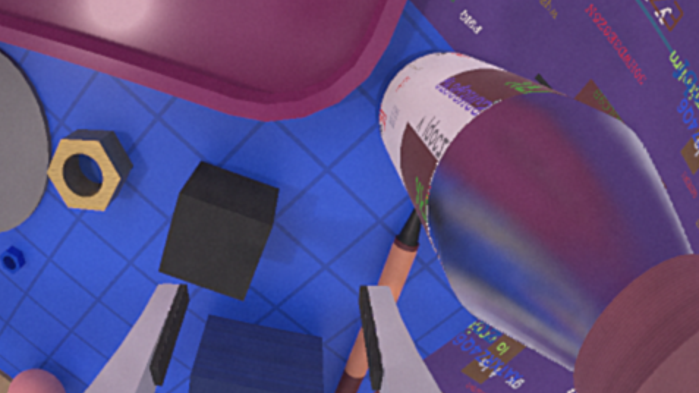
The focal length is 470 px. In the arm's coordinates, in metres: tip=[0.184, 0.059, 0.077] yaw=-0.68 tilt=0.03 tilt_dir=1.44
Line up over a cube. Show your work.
Cube: pixel (219, 230)
Where the gripper would land: (284, 204)
Error right in the picture ≈ -0.023 m
Error up in the picture ≈ 0.005 m (measured parallel to the ground, though from here the point appears below the landing spot)
Picture right, in the arm's axes = (cos(yaw), sin(yaw)) = (cos(-0.68), sin(-0.68)) = (0.778, -0.629)
Picture up, in the arm's axes = (-sin(yaw), cos(yaw)) = (0.629, 0.778)
Move = error right × picture right + error up × picture up = -0.023 × (0.778, -0.629) + 0.005 × (0.629, 0.778) = (-0.015, 0.018) m
New position = tip + move = (0.184, 0.059) + (-0.015, 0.018) = (0.169, 0.077) m
Length of the move = √((-0.015)² + 0.018²) = 0.023 m
Lined up already (within 0.02 m)? 0.023 ≥ 0.02, so no
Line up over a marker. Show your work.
Marker: pixel (391, 277)
Where the gripper would land: (284, 204)
Error right in the picture ≈ 0.049 m
Error up in the picture ≈ -0.032 m
Picture right, in the arm's axes = (cos(yaw), sin(yaw)) = (cos(-0.68), sin(-0.68)) = (0.778, -0.629)
Picture up, in the arm's axes = (-sin(yaw), cos(yaw)) = (0.629, 0.778)
Move = error right × picture right + error up × picture up = 0.049 × (0.778, -0.629) + (-0.032) × (0.629, 0.778) = (0.018, -0.056) m
New position = tip + move = (0.184, 0.059) + (0.018, -0.056) = (0.202, 0.003) m
Length of the move = √(0.018² + (-0.056)²) = 0.059 m
Lined up already (within 0.02 m)? 0.059 ≥ 0.02, so no
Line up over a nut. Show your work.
Nut: pixel (78, 181)
Where the gripper would land: (284, 204)
Error right in the picture ≈ -0.095 m
Error up in the picture ≈ 0.014 m
Picture right, in the arm's axes = (cos(yaw), sin(yaw)) = (cos(-0.68), sin(-0.68)) = (0.778, -0.629)
Picture up, in the arm's axes = (-sin(yaw), cos(yaw)) = (0.629, 0.778)
Move = error right × picture right + error up × picture up = -0.095 × (0.778, -0.629) + 0.014 × (0.629, 0.778) = (-0.065, 0.071) m
New position = tip + move = (0.184, 0.059) + (-0.065, 0.071) = (0.119, 0.130) m
Length of the move = √((-0.065)² + 0.071²) = 0.096 m
Lined up already (within 0.02 m)? 0.096 ≥ 0.02, so no
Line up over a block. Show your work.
Block: pixel (255, 386)
Where the gripper would land: (284, 204)
Error right in the picture ≈ -0.012 m
Error up in the picture ≈ -0.069 m
Picture right, in the arm's axes = (cos(yaw), sin(yaw)) = (cos(-0.68), sin(-0.68)) = (0.778, -0.629)
Picture up, in the arm's axes = (-sin(yaw), cos(yaw)) = (0.629, 0.778)
Move = error right × picture right + error up × picture up = -0.012 × (0.778, -0.629) + (-0.069) × (0.629, 0.778) = (-0.053, -0.046) m
New position = tip + move = (0.184, 0.059) + (-0.053, -0.046) = (0.131, 0.013) m
Length of the move = √((-0.053)² + (-0.046)²) = 0.070 m
Lined up already (within 0.02 m)? 0.070 ≥ 0.02, so no
